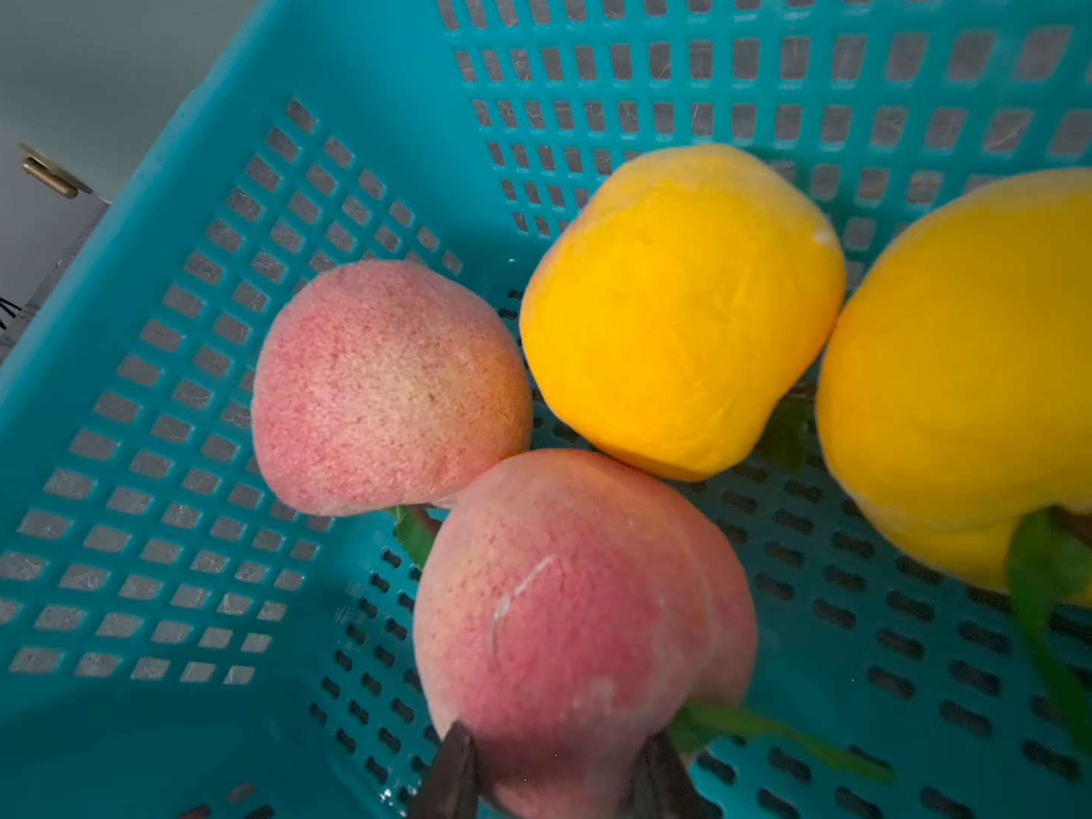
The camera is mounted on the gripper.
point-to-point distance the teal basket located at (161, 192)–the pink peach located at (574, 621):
147mm
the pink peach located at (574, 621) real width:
57mm
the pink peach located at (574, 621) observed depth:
86mm
